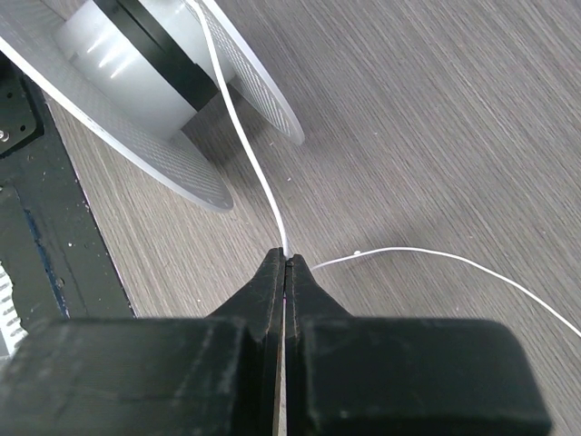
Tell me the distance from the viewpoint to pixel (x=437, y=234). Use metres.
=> 0.265 m
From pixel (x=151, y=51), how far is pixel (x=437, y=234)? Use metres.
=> 0.222 m
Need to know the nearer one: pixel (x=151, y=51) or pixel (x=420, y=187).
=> pixel (x=151, y=51)
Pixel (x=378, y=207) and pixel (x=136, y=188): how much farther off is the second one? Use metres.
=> 0.042 m
